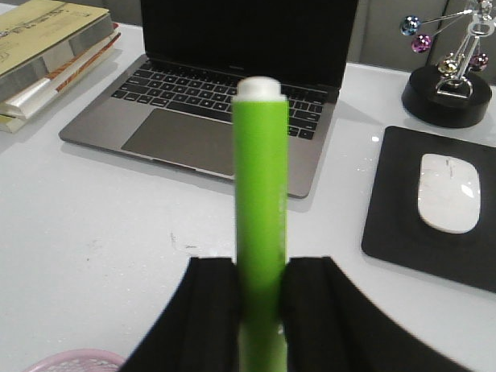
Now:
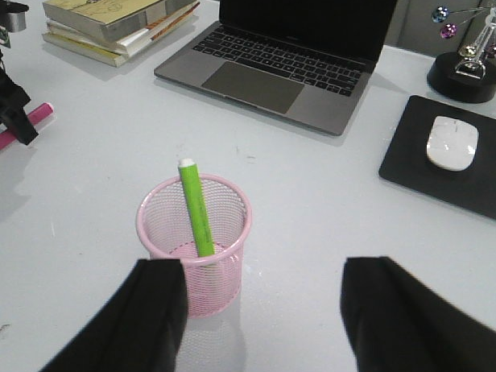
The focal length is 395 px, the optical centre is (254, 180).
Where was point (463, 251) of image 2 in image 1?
[489, 361]
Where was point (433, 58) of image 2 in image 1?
[405, 74]
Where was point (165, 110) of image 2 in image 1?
[74, 189]
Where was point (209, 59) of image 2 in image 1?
[133, 108]
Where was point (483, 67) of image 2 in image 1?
[469, 83]
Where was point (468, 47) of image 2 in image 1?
[448, 62]
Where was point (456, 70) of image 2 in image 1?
[437, 90]
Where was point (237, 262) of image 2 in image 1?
out of view
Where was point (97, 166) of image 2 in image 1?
out of view
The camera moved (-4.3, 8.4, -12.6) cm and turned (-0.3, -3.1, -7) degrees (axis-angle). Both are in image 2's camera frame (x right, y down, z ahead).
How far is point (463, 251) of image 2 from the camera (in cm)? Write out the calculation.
Match in image 1: (489, 361)
Lens distortion: small
Corrected for the turn = (489, 361) rotated by (0.3, 3.1, 7) degrees = (493, 394)
Disparity in y = 394 - 251 = 143 px
Pixels from centre = 394 - 180 = 214 px
Depth = (focal length * move down - pixels from centre * move ahead) / disparity = (395 * 8.4 - 214 * (-12.6)) / 143 = (3318 - (-2696.4)) / 143 = 6014.4 / 143 = 42.1 cm
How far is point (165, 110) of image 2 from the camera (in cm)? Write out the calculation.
Match in image 1: (74, 189)
Lens distortion: small
Corrected for the turn = (74, 189) rotated by (0.3, 3.1, 7) degrees = (100, 167)
Disparity in x = 100 - 165 = -65 px
Pixels from centre = 100 - 254 = -154 px
Depth = (focal length * move right - pixels from centre * move ahead) / disparity = (395 * (-4.3) - (-154) * (-12.6)) / (-65) = (-1698.5 - 1940.4) / (-65) = -3638.9 / (-65) = 56.0 cm
